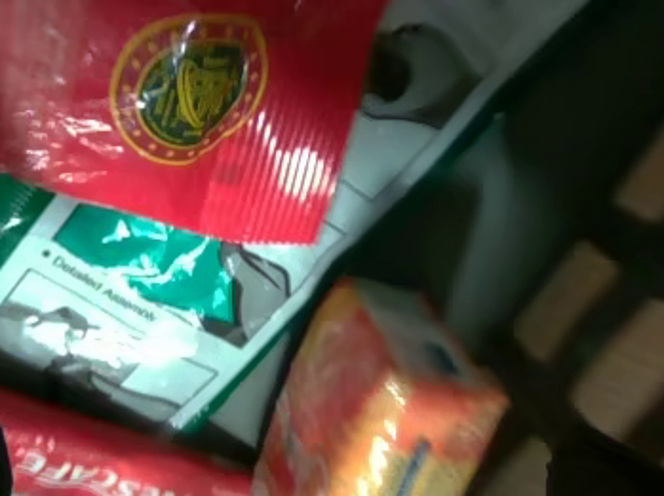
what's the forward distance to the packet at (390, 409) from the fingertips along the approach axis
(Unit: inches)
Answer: Roughly 0.4 in.
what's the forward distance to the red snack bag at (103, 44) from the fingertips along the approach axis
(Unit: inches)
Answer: Roughly 1.1 in.
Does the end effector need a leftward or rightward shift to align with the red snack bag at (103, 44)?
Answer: Left, that's it.
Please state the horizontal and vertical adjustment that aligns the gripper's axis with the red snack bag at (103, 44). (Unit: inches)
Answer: It's 1.0 in to the left and 2.2 in up.
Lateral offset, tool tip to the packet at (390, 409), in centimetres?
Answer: 2.0 cm to the right, more or less.
